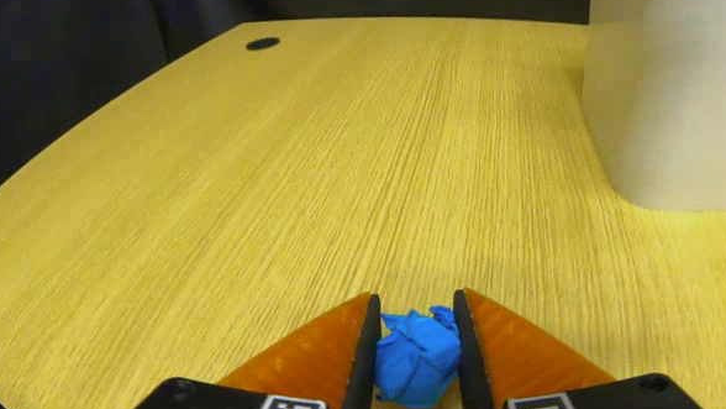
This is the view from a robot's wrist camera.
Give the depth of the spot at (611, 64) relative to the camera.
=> 208 millimeters
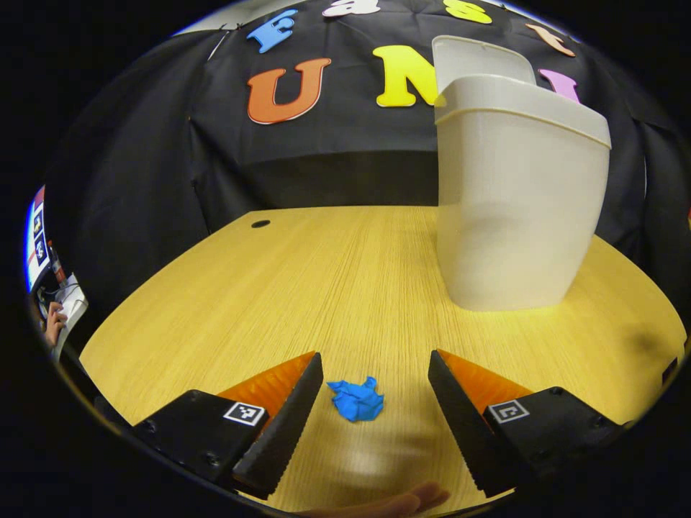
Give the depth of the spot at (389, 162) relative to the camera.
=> 554 millimeters
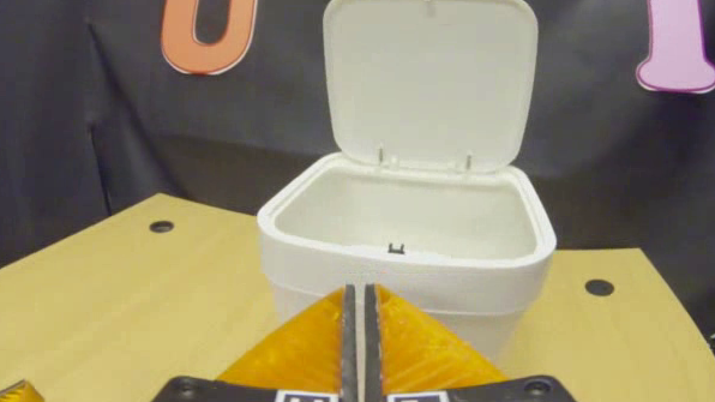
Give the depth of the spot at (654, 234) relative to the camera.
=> 607 millimeters
